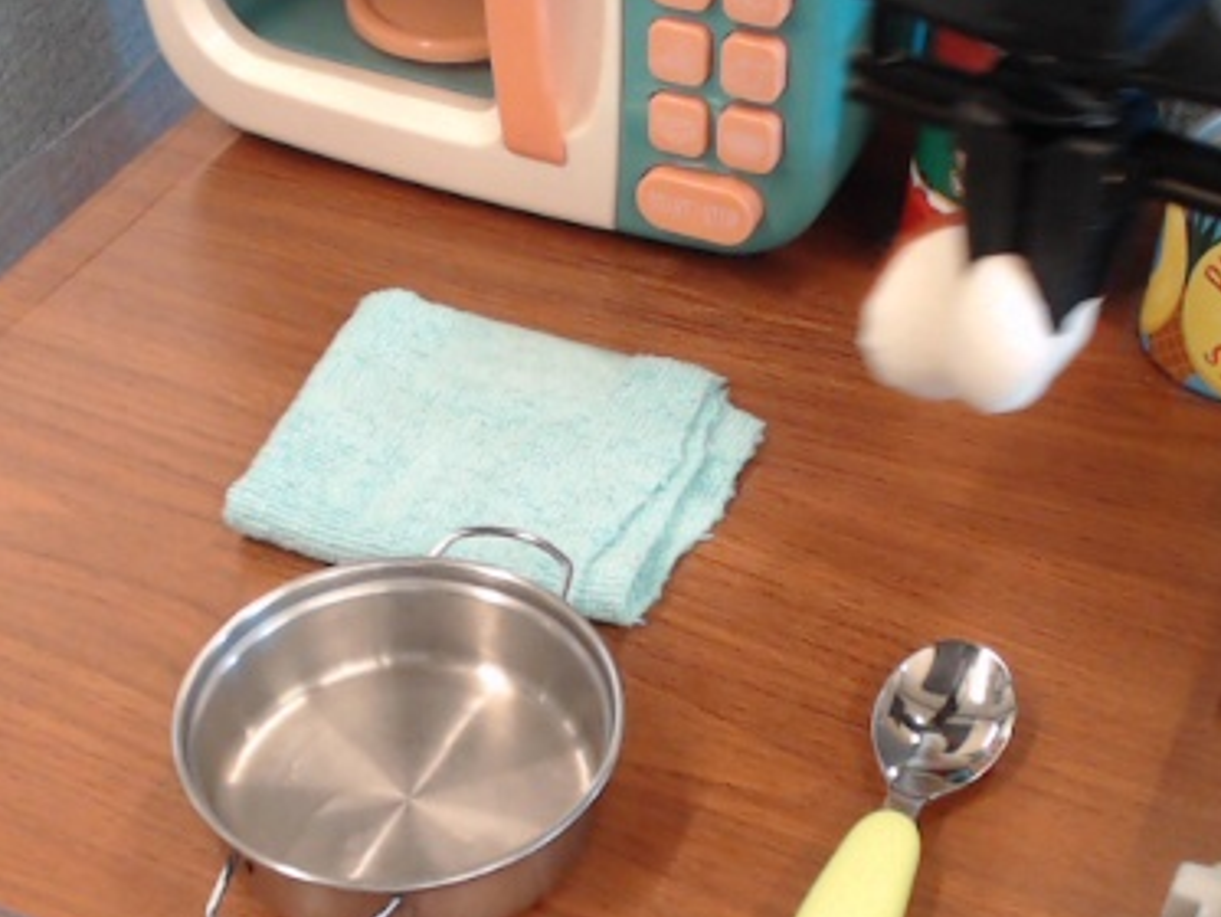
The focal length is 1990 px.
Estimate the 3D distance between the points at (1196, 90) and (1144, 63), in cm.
1.3
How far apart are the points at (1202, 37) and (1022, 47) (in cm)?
3.6
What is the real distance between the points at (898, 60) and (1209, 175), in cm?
7.5
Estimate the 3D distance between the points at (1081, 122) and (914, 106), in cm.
3.8
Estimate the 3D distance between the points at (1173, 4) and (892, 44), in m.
0.06
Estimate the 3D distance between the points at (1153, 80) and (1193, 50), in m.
0.01
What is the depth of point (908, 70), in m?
0.43
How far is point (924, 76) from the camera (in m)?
0.43
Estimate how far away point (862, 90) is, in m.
0.44
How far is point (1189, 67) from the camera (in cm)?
39.4
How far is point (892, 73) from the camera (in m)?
0.43
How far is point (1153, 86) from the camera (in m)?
0.39
